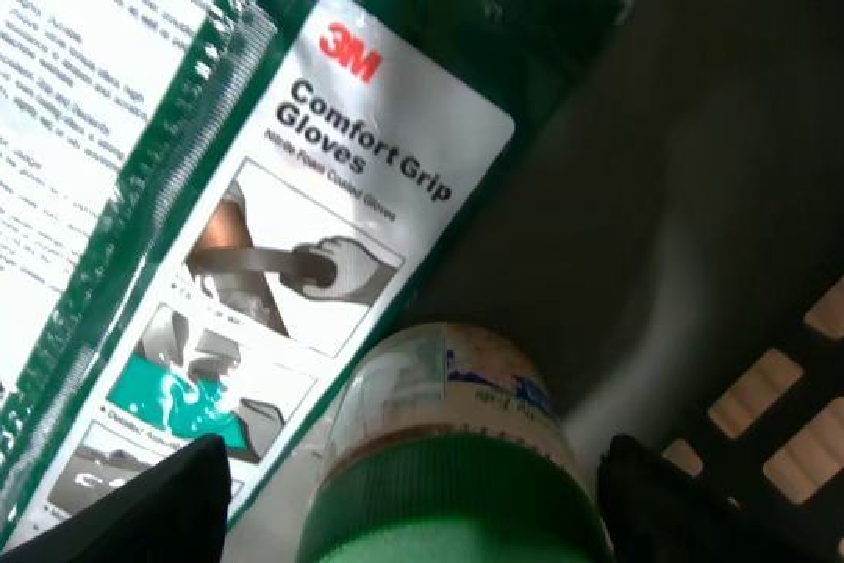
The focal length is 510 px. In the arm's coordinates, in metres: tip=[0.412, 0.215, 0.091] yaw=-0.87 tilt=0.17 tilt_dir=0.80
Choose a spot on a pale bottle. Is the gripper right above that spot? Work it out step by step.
Pale bottle: pixel (449, 383)
Going straight down, the gripper lands at: (413, 345)
Error right in the picture ≈ 0.008 m
Error up in the picture ≈ 0.010 m (as if seen from straight overhead; perspective puts the point's pixel below the landing spot)
Picture right, in the arm's axes = (cos(yaw), sin(yaw)) = (cos(-0.87), sin(-0.87)) = (0.645, -0.764)
Picture up, in the arm's axes = (-sin(yaw), cos(yaw)) = (0.764, 0.645)
Move = error right × picture right + error up × picture up = 0.008 × (0.645, -0.764) + 0.010 × (0.764, 0.645) = (0.013, 0.000) m
Target = tip + move = (0.412, 0.215) + (0.013, 0.000) = (0.425, 0.215) m
Length of the move = √(0.013² + 0.000²) = 0.013 m
Lined up (within 0.02 m)? 0.013 < 0.02, so yes
